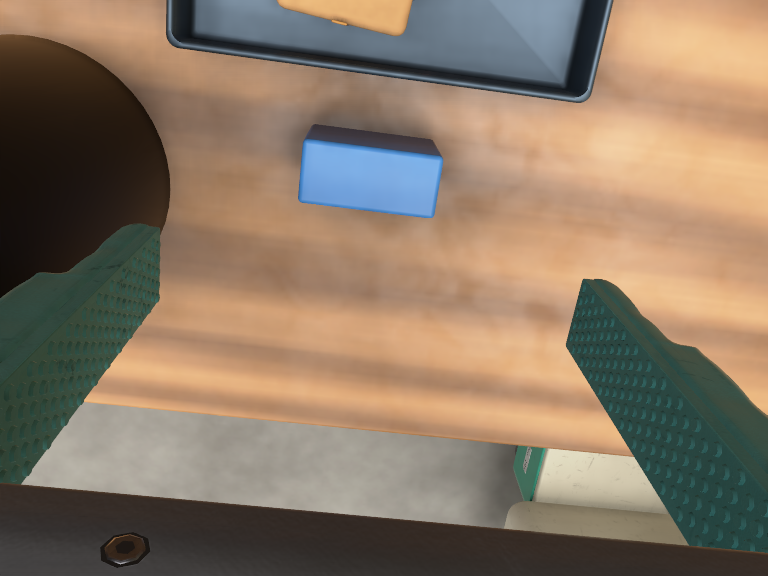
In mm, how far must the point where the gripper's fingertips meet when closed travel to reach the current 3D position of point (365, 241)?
116

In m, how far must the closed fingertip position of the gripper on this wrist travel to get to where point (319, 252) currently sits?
0.120

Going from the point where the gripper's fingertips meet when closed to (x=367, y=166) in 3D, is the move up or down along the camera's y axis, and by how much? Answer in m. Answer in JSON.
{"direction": "up", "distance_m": 0.048}

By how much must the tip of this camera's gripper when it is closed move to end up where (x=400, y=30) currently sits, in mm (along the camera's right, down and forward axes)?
(10, -97, 44)

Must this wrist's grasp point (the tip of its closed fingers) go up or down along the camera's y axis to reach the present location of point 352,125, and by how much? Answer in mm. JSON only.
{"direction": "up", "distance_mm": 74}

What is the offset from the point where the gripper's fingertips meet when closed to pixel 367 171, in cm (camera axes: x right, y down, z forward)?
(-0.3, -4.6, 5.7)

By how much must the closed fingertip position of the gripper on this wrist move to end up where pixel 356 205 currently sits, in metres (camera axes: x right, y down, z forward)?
(-0.007, -0.034, 0.062)

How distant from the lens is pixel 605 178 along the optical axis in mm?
314

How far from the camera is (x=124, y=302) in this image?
171mm

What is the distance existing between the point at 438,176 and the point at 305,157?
5.3 centimetres

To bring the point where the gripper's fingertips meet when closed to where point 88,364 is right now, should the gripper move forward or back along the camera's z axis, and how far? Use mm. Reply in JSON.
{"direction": "back", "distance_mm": 58}

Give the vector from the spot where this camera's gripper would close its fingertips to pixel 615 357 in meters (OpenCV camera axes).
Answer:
(0.065, 0.018, -0.030)

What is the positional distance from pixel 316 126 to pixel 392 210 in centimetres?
5.6

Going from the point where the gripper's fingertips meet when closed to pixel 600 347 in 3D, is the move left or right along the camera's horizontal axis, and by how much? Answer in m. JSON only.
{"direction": "right", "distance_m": 0.064}

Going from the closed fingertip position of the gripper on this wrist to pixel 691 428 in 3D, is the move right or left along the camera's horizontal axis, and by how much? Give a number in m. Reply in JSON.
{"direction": "right", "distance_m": 0.067}

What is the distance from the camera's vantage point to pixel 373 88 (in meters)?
0.296

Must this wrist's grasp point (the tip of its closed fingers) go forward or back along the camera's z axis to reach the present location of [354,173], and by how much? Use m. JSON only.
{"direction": "forward", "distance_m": 0.057}

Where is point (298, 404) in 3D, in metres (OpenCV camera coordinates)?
(-0.045, 0.062, 0.355)

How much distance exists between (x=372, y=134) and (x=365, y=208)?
0.136 feet

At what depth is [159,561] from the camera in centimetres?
6.7
